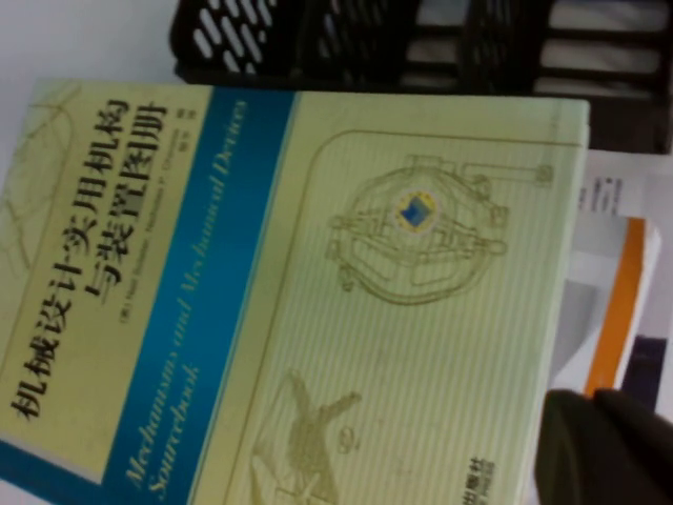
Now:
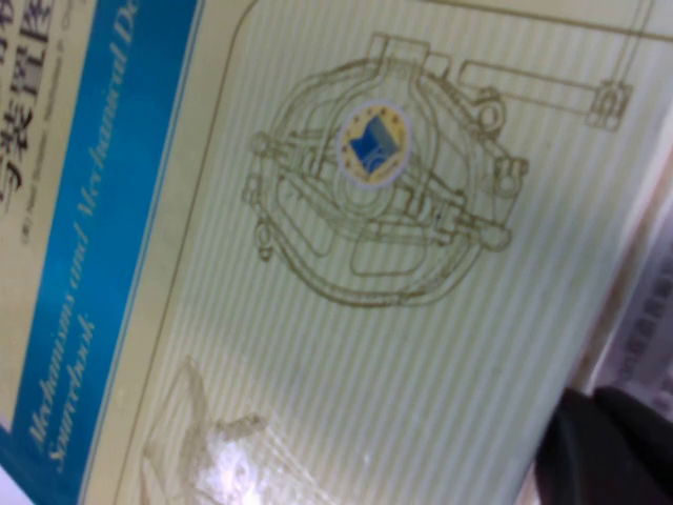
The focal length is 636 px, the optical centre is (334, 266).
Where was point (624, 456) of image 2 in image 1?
on the gripper
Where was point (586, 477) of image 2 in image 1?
on the gripper
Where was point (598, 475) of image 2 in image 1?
on the gripper
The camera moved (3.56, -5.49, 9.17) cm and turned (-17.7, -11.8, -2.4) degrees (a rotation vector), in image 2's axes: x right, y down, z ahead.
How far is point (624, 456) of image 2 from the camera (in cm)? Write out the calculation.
In image 1: it moves with the camera, so can't triangulate
Depth by eye ~ 9.1 cm
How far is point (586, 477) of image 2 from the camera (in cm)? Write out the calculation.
In image 1: it moves with the camera, so can't triangulate
Depth by eye ~ 8.8 cm
